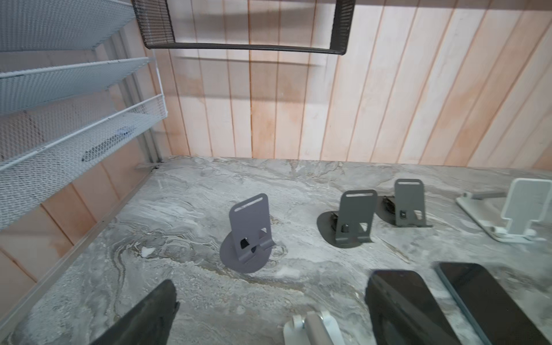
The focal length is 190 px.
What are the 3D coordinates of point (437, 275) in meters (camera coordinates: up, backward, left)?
(-0.138, -0.294, -0.254)

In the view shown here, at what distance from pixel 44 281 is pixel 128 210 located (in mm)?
153

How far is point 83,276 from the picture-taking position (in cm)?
28.0

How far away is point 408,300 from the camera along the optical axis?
257 mm

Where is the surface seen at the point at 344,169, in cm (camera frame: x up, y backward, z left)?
(2.1, -52.1, -19.9)

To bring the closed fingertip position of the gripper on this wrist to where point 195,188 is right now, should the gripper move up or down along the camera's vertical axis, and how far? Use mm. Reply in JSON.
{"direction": "up", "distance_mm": 29}

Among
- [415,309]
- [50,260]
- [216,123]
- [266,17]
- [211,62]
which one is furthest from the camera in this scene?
[216,123]

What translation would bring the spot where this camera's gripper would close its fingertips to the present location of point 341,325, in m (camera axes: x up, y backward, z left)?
(-0.118, -0.145, -0.089)

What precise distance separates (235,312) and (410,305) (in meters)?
0.231

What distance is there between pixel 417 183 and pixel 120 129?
54.0cm

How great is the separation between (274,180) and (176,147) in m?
0.321

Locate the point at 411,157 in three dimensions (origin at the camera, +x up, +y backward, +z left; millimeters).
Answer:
(56, -561, -410)

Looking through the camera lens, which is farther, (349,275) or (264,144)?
(264,144)

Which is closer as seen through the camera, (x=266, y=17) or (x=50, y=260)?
(x=50, y=260)

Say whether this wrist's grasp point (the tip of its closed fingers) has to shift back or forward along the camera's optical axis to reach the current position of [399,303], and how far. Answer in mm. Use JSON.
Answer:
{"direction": "back", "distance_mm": 21}

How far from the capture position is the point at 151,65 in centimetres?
47.1

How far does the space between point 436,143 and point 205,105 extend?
642 millimetres

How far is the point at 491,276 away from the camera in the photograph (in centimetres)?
28.4

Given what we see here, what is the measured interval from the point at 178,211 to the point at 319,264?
281 mm

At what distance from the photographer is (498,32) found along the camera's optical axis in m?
0.415

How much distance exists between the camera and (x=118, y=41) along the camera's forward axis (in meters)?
0.424

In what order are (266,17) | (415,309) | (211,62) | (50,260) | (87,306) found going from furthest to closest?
1. (211,62)
2. (266,17)
3. (50,260)
4. (87,306)
5. (415,309)

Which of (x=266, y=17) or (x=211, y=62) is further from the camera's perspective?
(x=211, y=62)

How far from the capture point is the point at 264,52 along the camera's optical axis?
45.0 centimetres

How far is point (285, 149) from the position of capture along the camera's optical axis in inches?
22.21

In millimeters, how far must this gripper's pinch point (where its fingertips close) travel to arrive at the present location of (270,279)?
207

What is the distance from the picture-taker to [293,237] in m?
0.341
